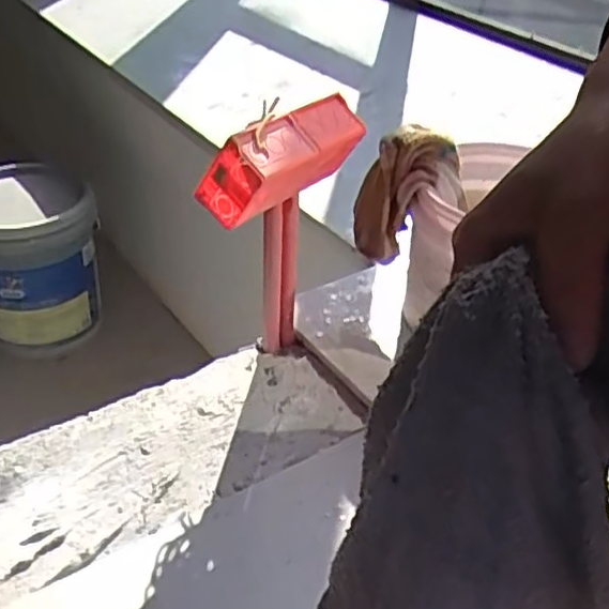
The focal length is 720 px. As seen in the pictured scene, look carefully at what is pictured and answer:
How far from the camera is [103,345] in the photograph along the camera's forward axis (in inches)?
70.69

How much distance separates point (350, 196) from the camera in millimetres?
1169

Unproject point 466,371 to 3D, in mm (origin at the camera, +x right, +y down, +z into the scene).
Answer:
(56, 24, 253)

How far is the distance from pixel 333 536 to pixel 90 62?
1.369 m

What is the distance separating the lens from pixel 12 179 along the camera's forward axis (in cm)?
167.1

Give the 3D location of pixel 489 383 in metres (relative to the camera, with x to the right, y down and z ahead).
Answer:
(0.063, 0.027, 0.249)

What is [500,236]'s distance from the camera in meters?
0.290

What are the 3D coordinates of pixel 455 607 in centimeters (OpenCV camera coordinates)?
(5.5, 11.1, 26.5)

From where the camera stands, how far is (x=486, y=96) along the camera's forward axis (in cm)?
155.0

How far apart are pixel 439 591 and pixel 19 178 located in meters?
1.645

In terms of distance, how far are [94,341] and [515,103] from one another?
112.1 centimetres

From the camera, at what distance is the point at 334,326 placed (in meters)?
0.903

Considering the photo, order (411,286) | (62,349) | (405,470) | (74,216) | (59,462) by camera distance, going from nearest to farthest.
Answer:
(405,470)
(59,462)
(411,286)
(74,216)
(62,349)

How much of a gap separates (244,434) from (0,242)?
0.931 m

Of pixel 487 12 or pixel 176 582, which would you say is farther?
pixel 487 12

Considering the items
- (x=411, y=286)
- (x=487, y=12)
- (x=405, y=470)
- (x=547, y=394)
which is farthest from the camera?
(x=487, y=12)

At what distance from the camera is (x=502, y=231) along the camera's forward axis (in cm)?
29.0

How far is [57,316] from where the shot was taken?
65.14 inches

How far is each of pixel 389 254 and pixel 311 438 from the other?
251 mm

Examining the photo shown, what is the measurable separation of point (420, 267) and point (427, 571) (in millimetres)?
616

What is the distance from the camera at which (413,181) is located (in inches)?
31.42

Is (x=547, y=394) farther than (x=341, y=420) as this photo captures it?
No
